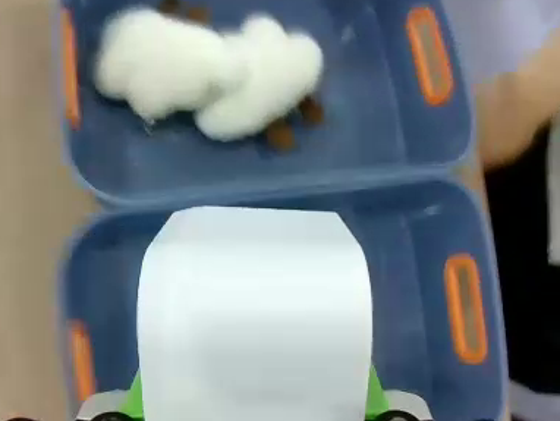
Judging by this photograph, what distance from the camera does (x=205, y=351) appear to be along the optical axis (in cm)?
10.0

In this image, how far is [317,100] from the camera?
422 mm

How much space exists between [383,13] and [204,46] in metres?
0.17

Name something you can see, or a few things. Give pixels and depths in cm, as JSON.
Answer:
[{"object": "clock", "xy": [254, 361], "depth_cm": 10.1}]

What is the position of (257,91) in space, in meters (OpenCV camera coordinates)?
(-0.015, -0.082, 0.361)

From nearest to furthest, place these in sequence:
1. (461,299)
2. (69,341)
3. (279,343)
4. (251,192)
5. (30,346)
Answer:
1. (279,343)
2. (69,341)
3. (251,192)
4. (30,346)
5. (461,299)

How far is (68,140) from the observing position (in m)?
0.28

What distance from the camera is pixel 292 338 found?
101 mm

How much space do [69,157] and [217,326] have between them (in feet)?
0.70

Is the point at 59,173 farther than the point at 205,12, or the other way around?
the point at 205,12

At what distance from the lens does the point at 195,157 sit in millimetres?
390

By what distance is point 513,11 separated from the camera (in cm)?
170.4

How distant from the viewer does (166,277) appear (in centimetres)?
10.1

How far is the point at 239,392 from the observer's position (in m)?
0.10

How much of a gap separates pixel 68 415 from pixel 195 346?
0.963 ft

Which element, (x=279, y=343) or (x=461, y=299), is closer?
(x=279, y=343)

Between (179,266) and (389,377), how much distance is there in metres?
0.34

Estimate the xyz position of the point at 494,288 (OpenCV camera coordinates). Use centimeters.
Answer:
(15.1, 5.3, 35.1)
